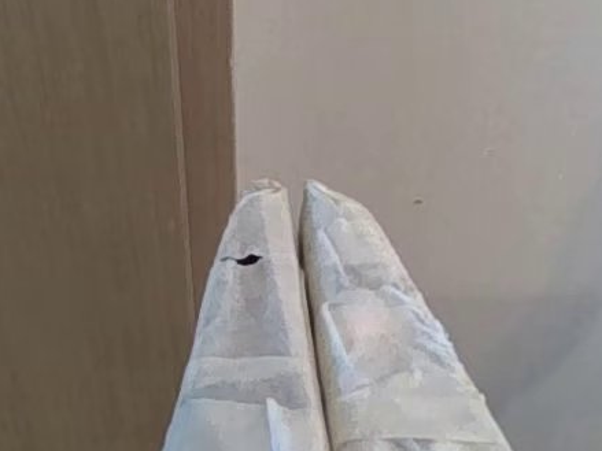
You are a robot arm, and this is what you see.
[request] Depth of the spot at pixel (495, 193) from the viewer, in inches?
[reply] 19 in
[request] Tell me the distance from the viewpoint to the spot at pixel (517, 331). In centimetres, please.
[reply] 57 cm
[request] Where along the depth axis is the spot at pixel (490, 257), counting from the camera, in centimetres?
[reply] 53 cm
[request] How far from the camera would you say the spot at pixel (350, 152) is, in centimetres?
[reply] 47 cm
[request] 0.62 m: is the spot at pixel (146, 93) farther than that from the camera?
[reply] No
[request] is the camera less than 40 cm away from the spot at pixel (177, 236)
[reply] Yes
